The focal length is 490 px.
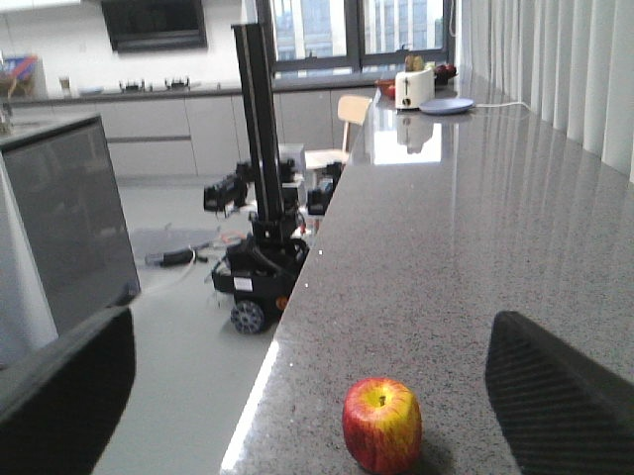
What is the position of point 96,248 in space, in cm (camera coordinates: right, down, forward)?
(-98.9, 12.2, 222.1)

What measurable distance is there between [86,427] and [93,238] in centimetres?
229.8

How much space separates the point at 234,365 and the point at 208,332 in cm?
28.6

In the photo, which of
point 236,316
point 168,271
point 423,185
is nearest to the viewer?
point 423,185

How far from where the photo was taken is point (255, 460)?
0.450 m

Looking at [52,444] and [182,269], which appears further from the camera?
[182,269]

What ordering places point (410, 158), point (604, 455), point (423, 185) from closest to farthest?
point (604, 455) < point (423, 185) < point (410, 158)

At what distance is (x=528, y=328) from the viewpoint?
107mm

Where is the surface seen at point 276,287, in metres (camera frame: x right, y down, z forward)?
(-0.169, 0.286, 2.118)

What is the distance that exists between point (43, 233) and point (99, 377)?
2039 mm

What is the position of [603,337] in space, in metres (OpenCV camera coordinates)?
(0.337, 0.136, 0.576)

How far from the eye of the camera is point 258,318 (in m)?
2.110

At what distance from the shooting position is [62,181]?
1988 millimetres

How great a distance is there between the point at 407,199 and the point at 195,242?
2317mm

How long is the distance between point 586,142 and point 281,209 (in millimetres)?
1352

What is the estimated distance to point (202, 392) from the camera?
1.808m

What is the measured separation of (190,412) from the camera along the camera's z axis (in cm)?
171.3

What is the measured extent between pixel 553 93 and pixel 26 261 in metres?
1.967

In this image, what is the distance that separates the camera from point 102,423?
10.7 centimetres

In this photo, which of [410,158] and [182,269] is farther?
[182,269]

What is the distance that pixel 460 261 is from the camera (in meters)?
0.792

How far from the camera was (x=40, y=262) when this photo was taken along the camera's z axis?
187.2 centimetres

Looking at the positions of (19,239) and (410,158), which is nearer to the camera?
(410,158)
